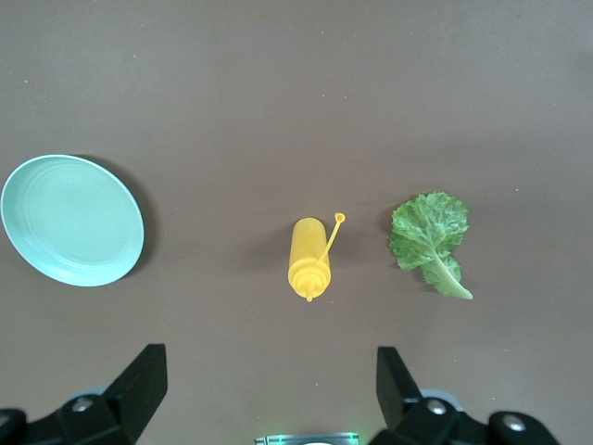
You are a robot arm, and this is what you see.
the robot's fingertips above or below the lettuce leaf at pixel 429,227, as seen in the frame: below
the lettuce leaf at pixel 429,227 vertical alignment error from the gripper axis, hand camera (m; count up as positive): +0.016
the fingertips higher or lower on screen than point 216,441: higher
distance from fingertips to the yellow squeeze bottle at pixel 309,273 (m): 0.221
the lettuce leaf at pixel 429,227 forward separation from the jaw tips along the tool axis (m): 0.336
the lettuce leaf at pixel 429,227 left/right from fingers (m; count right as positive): +0.196
